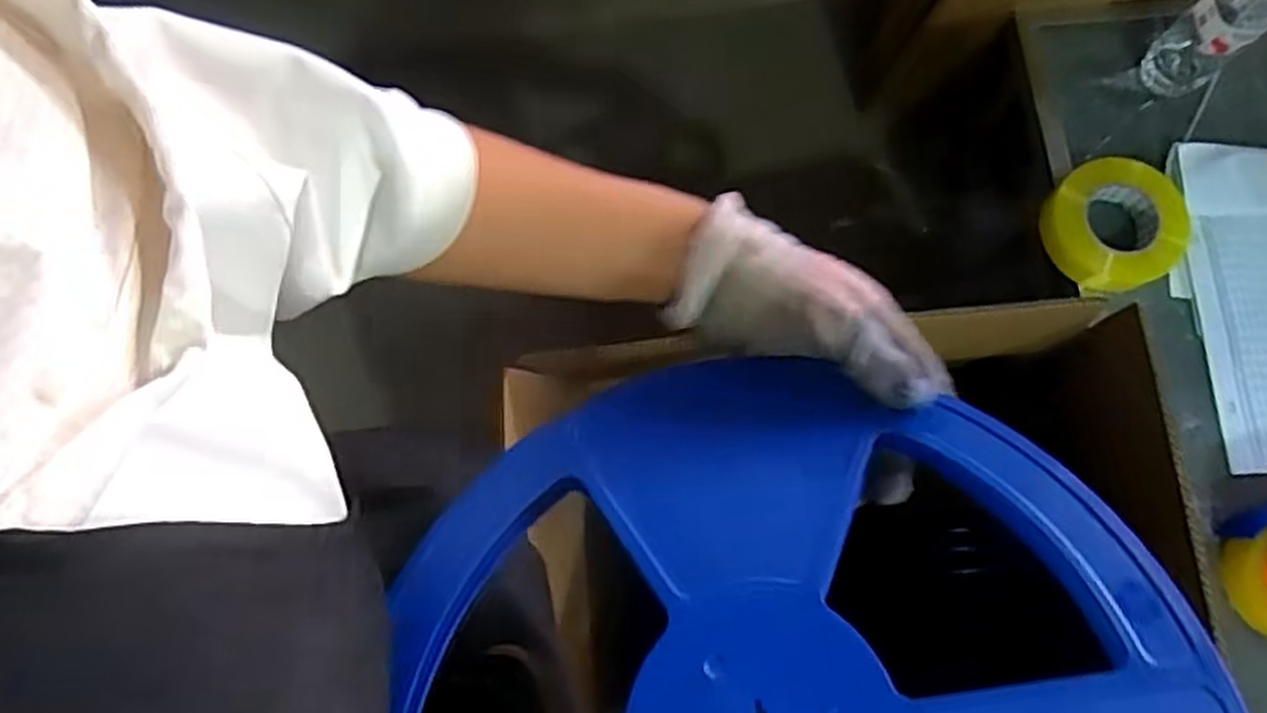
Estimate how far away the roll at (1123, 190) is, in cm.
83.0
